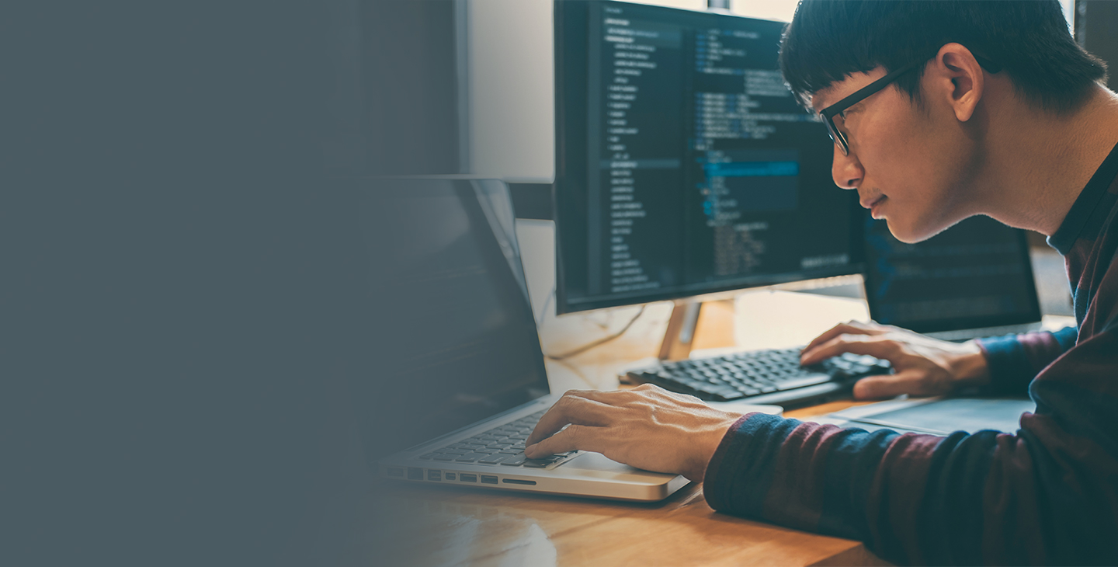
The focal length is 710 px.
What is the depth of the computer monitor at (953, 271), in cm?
117.5
